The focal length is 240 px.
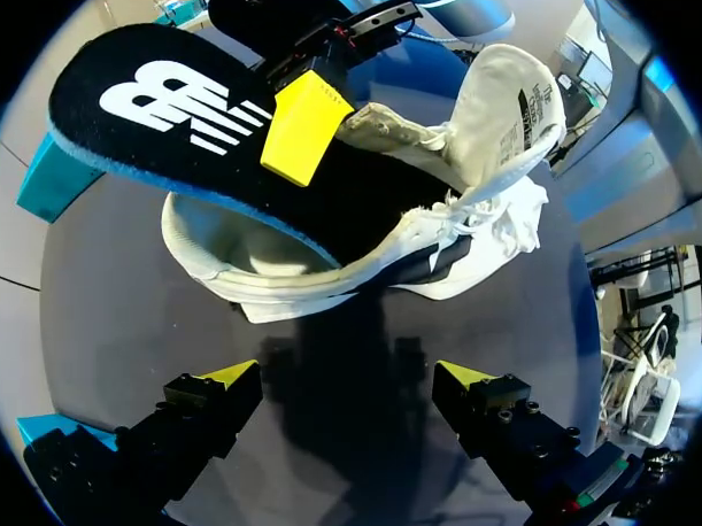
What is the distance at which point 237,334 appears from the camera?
0.598ft

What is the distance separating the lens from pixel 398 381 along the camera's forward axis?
0.178 meters

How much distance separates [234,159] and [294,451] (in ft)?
0.704

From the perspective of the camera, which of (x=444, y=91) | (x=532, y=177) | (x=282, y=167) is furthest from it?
(x=444, y=91)

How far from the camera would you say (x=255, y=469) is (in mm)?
148

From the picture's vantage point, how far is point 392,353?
184 millimetres

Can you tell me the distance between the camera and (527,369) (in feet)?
0.594

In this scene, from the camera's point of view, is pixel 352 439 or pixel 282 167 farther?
pixel 352 439

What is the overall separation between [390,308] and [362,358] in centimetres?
4.7

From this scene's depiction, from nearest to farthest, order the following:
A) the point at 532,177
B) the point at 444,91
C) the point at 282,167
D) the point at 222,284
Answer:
the point at 282,167, the point at 222,284, the point at 532,177, the point at 444,91

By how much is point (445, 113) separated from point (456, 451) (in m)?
0.390

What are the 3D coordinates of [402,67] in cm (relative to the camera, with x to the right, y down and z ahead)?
(8.3, -31.6, 29.0)

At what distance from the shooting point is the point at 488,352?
18.6 centimetres

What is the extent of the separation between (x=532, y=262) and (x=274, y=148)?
0.266 metres

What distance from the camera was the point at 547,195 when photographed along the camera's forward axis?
237mm

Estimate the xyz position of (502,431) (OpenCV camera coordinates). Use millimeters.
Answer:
(46, 50, 49)

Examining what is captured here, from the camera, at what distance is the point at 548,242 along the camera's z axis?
0.717 feet

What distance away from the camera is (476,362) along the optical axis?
183 mm

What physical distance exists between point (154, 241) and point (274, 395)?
0.666 ft

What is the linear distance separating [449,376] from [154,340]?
0.254 m

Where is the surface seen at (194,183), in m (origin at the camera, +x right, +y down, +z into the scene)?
(-0.043, -0.022, 0.054)

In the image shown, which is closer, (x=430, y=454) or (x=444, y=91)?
(x=430, y=454)
